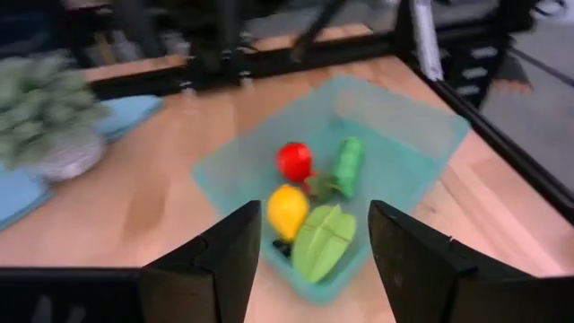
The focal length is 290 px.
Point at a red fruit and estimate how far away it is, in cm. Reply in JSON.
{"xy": [293, 156], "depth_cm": 33.6}
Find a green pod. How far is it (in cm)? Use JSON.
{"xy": [352, 152], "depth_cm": 34.8}
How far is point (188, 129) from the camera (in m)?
0.454
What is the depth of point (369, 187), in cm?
34.3
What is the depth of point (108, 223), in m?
0.338
